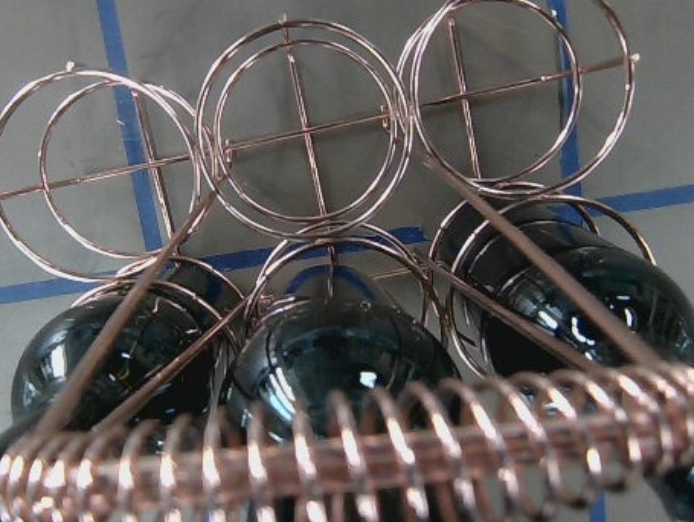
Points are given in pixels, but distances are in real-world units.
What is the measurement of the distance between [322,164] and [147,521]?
32.3 centimetres

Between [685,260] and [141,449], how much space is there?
38.6 centimetres

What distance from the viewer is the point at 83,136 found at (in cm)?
38.6

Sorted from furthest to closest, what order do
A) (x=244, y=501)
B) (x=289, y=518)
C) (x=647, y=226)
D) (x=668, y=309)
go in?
(x=647, y=226), (x=668, y=309), (x=289, y=518), (x=244, y=501)

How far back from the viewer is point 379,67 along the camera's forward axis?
1.258 ft

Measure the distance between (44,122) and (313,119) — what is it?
15.0 centimetres

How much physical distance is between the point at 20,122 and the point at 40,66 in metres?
0.033

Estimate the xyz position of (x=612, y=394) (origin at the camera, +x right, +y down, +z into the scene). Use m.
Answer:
(0.035, 0.018, 0.095)

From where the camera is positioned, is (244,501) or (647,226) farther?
(647,226)

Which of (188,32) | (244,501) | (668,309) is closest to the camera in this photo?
(244,501)

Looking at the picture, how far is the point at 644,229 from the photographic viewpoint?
406mm

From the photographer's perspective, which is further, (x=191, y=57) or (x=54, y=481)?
(x=191, y=57)

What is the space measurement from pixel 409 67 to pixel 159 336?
21.3 cm

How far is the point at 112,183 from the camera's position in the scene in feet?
1.285

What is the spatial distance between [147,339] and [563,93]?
0.874 ft

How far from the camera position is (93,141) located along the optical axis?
15.23 inches

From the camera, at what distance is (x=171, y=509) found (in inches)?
3.10

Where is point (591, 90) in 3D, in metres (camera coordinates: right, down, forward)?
(0.132, -0.092, 0.390)

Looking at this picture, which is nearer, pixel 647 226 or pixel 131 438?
pixel 131 438

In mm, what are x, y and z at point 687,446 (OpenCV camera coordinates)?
(41, 23, 89)

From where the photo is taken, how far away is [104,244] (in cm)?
39.8

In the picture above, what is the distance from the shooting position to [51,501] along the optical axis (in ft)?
0.277

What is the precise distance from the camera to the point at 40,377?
0.243m
